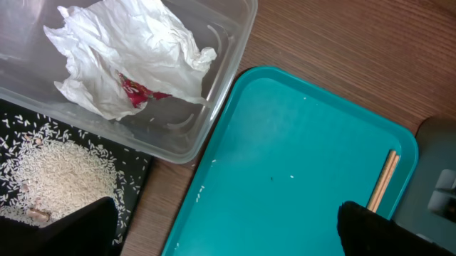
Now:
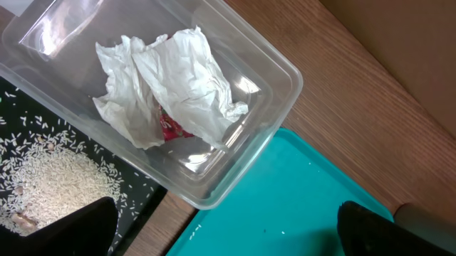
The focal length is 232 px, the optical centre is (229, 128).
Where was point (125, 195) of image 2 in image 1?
[122, 172]
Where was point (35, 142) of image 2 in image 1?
[24, 141]
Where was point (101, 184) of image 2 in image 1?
[95, 166]
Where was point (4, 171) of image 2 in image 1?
[6, 173]
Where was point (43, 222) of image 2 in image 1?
[55, 212]
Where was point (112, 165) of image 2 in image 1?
[100, 146]
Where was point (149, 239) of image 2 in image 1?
[158, 209]
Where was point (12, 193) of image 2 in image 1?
[19, 191]
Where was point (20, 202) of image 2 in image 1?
[29, 198]
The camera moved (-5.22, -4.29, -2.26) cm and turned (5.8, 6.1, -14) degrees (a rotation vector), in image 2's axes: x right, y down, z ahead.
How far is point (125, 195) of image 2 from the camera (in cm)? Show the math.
Same point in image 1: (122, 172)
Lens distortion: small
With the camera's turn undone = (122, 172) rotated by (-5.8, -6.1, 14) degrees = (77, 167)
Parallax in x = 77 - 125 = -48 px
Pixels from centre = 77 - 229 = -152 px
Depth = (focal length × move right - pixels from centre × move ahead) / parallax = (232 × (-5.22) - (-152) × (-2.26)) / (-48) = (-1211.04 - 343.52) / (-48) = -1554.56 / (-48) = 32.4 cm
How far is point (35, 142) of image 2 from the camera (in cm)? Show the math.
Same point in image 1: (24, 141)
Lens distortion: small
With the camera's turn undone = (24, 141) rotated by (-5.8, -6.1, 14) degrees = (-24, 108)
Parallax in x = -24 - 35 = -59 px
Pixels from centre = -24 - 229 = -253 px
Depth = (focal length × move right - pixels from centre × move ahead) / parallax = (232 × (-5.22) - (-253) × (-2.26)) / (-59) = (-1211.04 - 571.78) / (-59) = -1782.82 / (-59) = 30.2 cm
